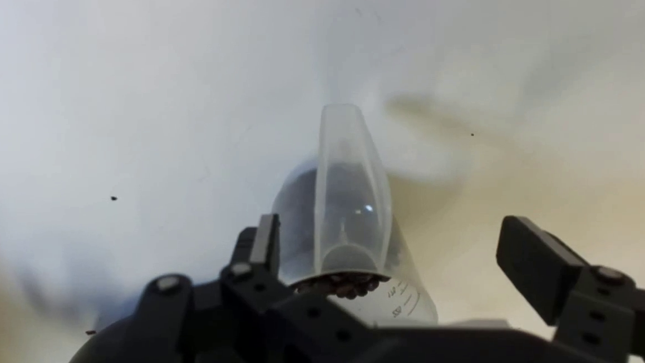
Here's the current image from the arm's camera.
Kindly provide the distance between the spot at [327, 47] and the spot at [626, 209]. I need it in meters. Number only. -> 0.224
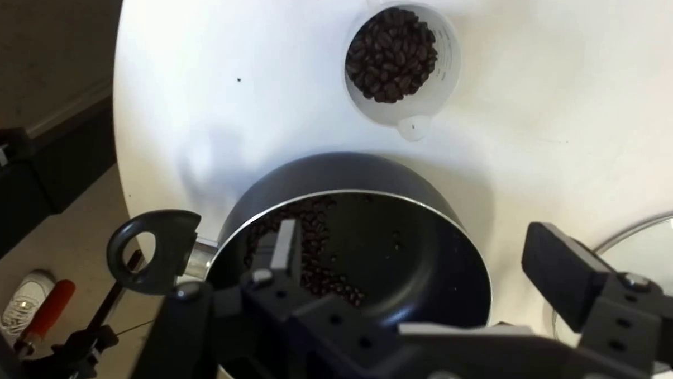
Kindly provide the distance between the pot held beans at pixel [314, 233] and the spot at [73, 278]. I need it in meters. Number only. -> 1.320
